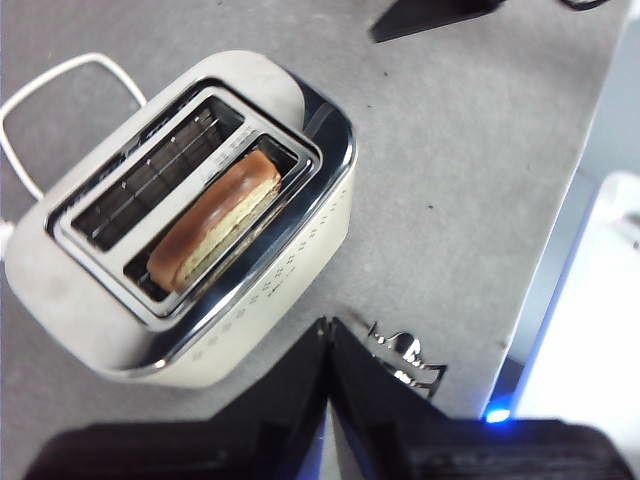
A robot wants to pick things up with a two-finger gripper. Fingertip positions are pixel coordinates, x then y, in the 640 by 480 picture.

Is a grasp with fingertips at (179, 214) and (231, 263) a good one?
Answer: Yes

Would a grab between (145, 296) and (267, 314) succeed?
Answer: No

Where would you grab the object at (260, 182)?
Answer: [[159, 223], [275, 229]]

